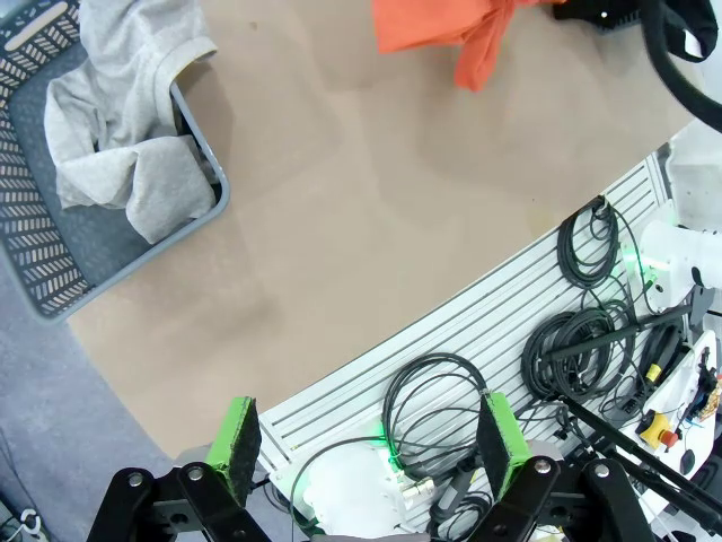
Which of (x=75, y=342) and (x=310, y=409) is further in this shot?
(x=75, y=342)

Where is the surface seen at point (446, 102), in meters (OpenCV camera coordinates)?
(0.107, -0.211, 0.467)

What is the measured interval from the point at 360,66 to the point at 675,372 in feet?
3.315

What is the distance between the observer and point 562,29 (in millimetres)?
490

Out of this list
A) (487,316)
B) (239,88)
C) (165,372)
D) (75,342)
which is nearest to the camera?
(239,88)

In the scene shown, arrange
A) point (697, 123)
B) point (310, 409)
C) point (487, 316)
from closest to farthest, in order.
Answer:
1. point (310, 409)
2. point (487, 316)
3. point (697, 123)

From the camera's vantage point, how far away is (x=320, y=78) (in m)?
0.430

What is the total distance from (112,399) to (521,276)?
1.387 meters

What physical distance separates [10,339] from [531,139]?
5.617ft

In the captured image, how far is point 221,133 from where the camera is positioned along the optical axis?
41.6cm

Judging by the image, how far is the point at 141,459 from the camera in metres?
1.308

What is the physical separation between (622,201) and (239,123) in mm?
754

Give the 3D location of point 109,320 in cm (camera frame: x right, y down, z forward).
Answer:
(-29.4, 5.5, 41.7)

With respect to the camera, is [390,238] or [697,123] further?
[697,123]

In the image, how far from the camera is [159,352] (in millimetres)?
437

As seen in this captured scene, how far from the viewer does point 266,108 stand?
16.64 inches

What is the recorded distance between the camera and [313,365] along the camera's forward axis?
483mm

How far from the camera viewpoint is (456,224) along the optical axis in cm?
49.6

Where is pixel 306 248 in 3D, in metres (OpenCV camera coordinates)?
(-0.060, -0.027, 0.458)

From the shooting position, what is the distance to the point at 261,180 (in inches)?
17.11

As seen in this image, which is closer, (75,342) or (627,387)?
(627,387)

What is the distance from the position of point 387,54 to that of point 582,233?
1.693 feet

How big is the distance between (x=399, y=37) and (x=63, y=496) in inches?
78.64
